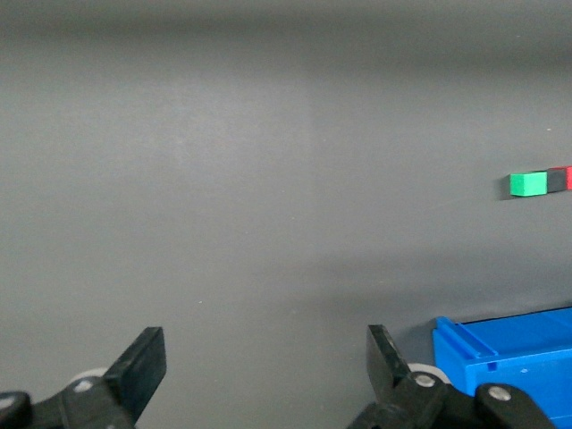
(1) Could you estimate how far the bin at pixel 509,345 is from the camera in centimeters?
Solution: 49
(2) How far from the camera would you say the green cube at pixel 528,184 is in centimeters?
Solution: 56
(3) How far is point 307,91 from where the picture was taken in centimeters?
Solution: 56
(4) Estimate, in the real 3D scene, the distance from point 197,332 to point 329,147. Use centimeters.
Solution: 38
